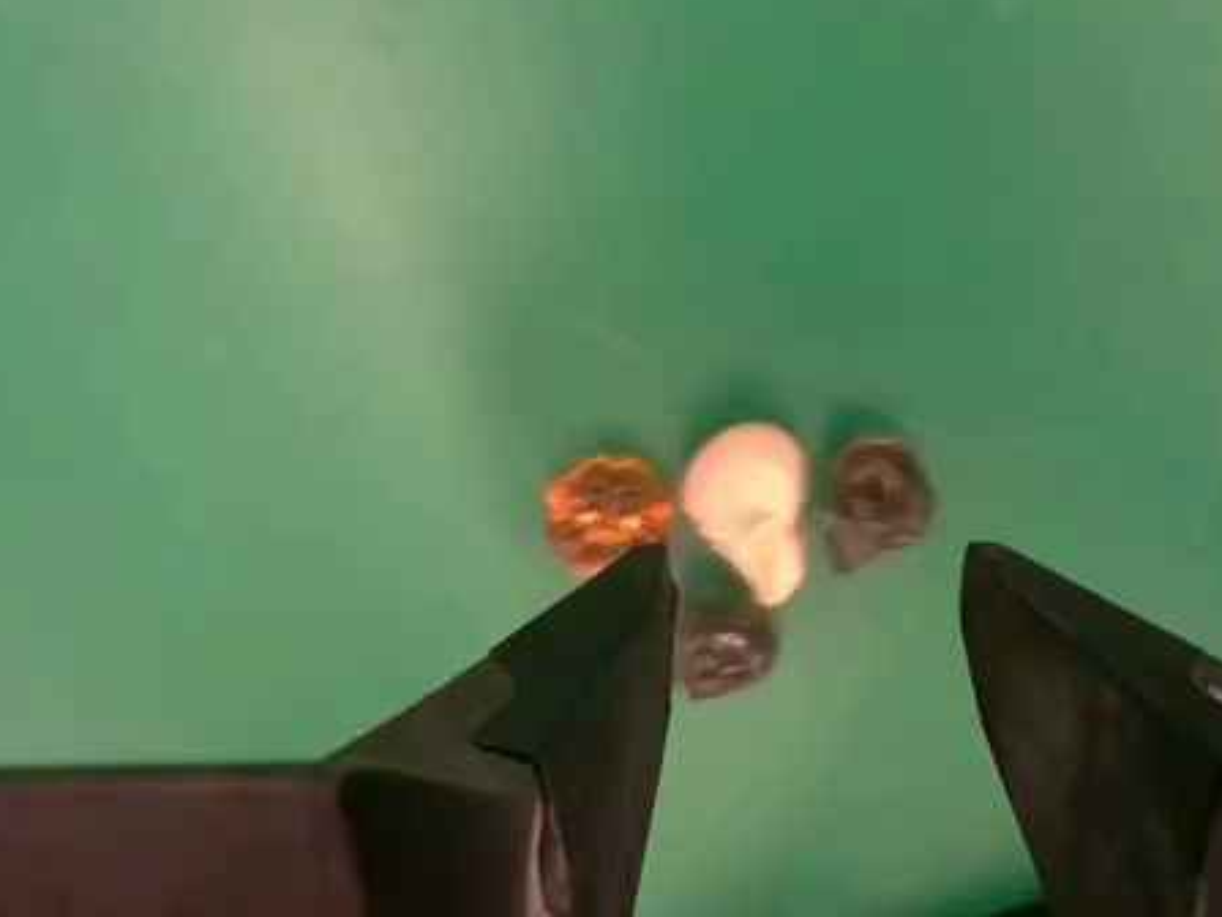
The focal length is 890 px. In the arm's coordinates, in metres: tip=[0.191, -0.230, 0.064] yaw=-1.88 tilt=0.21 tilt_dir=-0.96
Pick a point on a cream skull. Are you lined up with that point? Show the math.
Cream skull: pixel (748, 506)
Going straight down, the gripper lands at: (794, 549)
Gap right in the image ≈ -0.007 m
Gap up in the image ≈ 0.007 m
Image right, in the arm's axes = (cos(yaw), sin(yaw)) = (cos(-1.88), sin(-1.88)) = (-0.304, -0.953)
Image up, in the arm's axes = (-sin(yaw), cos(yaw)) = (0.953, -0.304)
Move = gap right × image right + gap up × image up = -0.007 × (-0.304, -0.953) + 0.007 × (0.953, -0.304) = (0.009, 0.005) m
Goal = tip + move = (0.191, -0.230) + (0.009, 0.005) = (0.200, -0.225) m
Distance to move = √(0.009² + 0.005²) = 0.010 m
Lined up (within 0.02 m)? 0.010 < 0.02, so yes
